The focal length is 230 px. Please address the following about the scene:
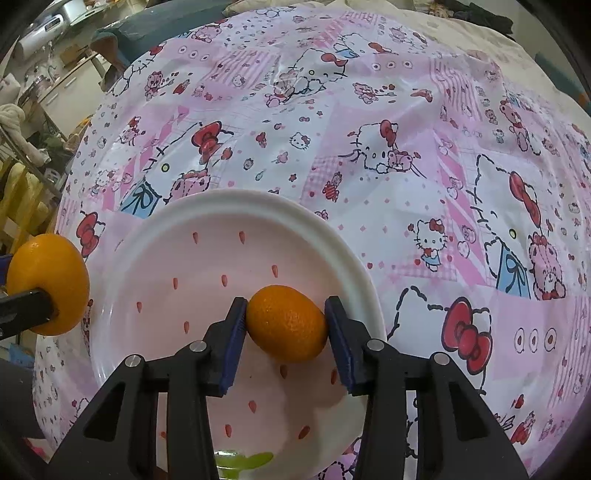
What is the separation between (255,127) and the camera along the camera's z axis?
19.1 centimetres

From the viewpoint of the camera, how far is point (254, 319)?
0.329 feet

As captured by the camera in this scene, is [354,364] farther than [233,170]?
No

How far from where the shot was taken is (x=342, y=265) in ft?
0.410

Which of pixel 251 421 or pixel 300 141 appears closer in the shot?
pixel 251 421

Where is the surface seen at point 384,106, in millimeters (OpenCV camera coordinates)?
(98, -141, 183)

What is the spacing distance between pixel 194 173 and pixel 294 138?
93 millimetres

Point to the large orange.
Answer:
(48,284)

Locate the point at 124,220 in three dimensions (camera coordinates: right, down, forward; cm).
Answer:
(-14.8, -2.3, 16.9)

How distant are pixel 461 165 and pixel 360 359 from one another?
0.639 feet

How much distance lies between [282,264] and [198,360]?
0.088 meters

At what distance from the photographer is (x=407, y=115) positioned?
0.167 meters

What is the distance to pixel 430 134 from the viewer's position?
0.173m

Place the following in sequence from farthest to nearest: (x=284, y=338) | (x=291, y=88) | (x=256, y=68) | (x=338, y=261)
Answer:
(x=256, y=68), (x=291, y=88), (x=338, y=261), (x=284, y=338)

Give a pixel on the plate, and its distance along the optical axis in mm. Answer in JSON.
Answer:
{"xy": [221, 222], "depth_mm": 156}

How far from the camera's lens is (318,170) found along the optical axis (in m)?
0.160

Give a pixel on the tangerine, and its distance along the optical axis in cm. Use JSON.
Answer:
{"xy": [287, 322], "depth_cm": 9.5}

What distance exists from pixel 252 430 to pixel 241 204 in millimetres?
149

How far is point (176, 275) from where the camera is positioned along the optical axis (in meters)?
0.156

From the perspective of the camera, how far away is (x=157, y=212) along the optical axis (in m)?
0.151
